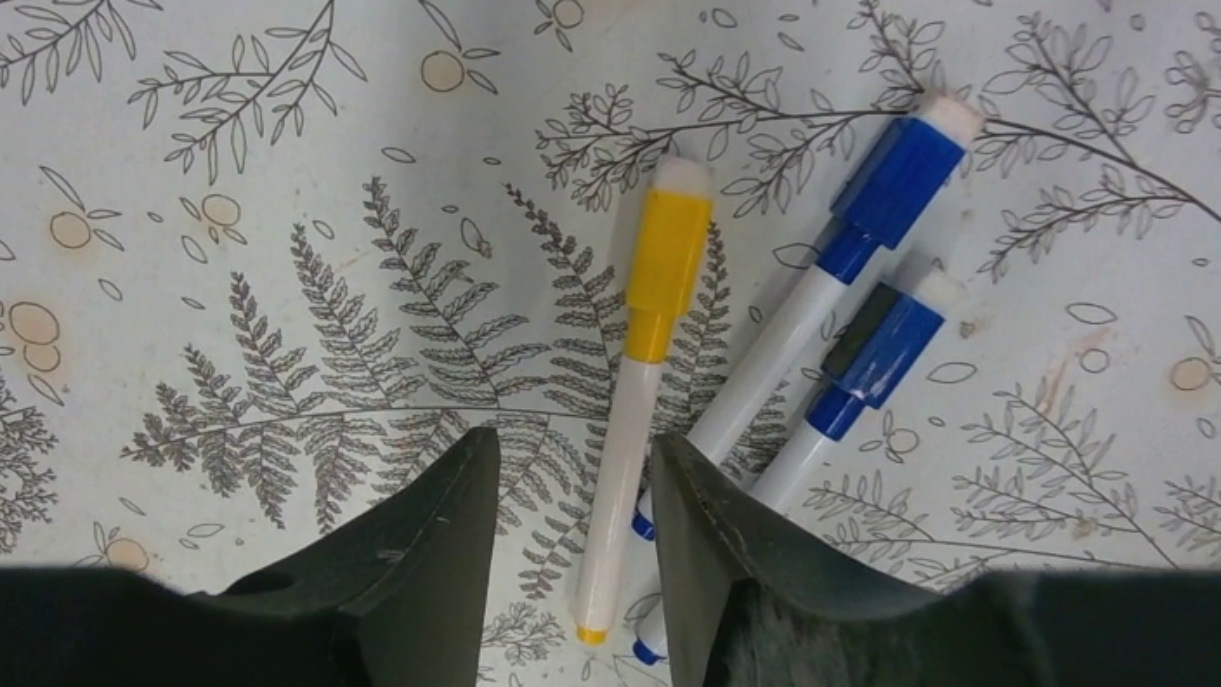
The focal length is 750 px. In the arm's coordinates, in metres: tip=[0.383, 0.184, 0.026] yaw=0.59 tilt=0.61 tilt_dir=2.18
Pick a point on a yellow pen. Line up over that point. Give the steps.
Yellow pen: pixel (680, 196)
Spot straight below the gripper: (576, 412)
Offset right in the image ≈ 0.021 m
Offset up in the image ≈ 0.048 m
Image right, in the arm's axes = (cos(yaw), sin(yaw)) = (cos(0.59), sin(0.59)) = (0.831, 0.556)
Image up, in the arm's axes = (-sin(yaw), cos(yaw)) = (-0.556, 0.831)
Move = offset right · image right + offset up · image up = 0.021 · (0.831, 0.556) + 0.048 · (-0.556, 0.831) = (-0.009, 0.052) m
New position = tip + move = (0.383, 0.184) + (-0.009, 0.052) = (0.374, 0.236) m
Length of the move = √((-0.009)² + 0.052²) = 0.053 m
Lined up to begin with (within 0.02 m)? 0.053 ≥ 0.02, so no
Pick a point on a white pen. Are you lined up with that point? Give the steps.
White pen: pixel (909, 162)
Spot straight below the gripper: (576, 412)
Offset right in the image ≈ 0.066 m
Offset up in the image ≈ 0.055 m
Image right, in the arm's axes = (cos(yaw), sin(yaw)) = (cos(0.59), sin(0.59)) = (0.831, 0.556)
Image up, in the arm's axes = (-sin(yaw), cos(yaw)) = (-0.556, 0.831)
Move = offset right · image right + offset up · image up = 0.066 · (0.831, 0.556) + 0.055 · (-0.556, 0.831) = (0.024, 0.082) m
New position = tip + move = (0.383, 0.184) + (0.024, 0.082) = (0.407, 0.266) m
Length of the move = √(0.024² + 0.082²) = 0.085 m
Lined up (within 0.02 m)? 0.085 ≥ 0.02, so no
